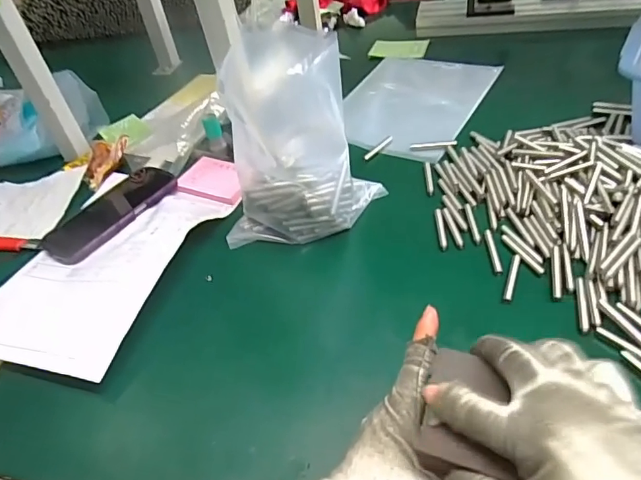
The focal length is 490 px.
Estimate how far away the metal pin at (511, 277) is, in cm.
45.0
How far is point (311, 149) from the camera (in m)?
0.453
